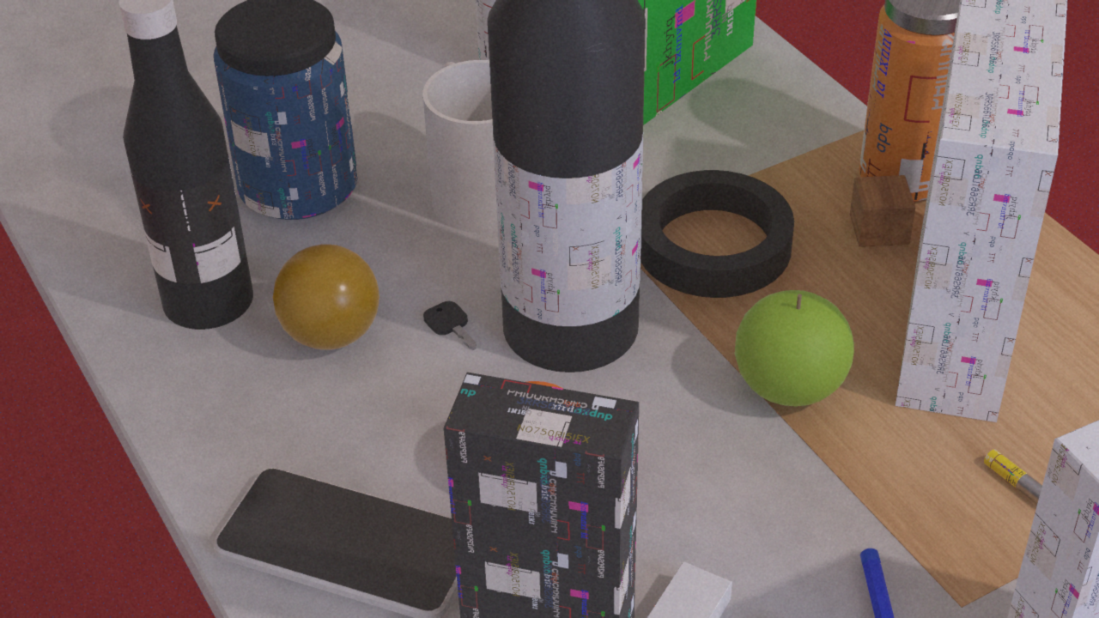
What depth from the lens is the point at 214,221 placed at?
106.1 centimetres

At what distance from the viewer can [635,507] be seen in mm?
862

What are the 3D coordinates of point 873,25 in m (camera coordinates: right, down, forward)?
(0.526, -0.460, 2.782)

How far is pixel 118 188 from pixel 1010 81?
62.7 centimetres

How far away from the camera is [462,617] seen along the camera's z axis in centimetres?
90.2

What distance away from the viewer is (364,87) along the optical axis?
130.9cm

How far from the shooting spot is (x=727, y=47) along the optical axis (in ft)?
4.30

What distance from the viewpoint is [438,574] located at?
0.95 m

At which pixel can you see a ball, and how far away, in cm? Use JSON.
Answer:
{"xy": [325, 297], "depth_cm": 105.1}

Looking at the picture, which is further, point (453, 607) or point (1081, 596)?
point (453, 607)

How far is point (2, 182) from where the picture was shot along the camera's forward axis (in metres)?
1.23

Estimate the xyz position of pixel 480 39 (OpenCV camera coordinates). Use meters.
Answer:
(-0.052, -0.202, 1.290)

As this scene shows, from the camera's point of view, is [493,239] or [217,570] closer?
[217,570]

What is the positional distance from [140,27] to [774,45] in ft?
1.80

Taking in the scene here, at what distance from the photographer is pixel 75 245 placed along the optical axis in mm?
1178

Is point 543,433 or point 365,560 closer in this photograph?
point 543,433

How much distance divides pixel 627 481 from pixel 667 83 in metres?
0.51

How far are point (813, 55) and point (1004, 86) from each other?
1808 millimetres
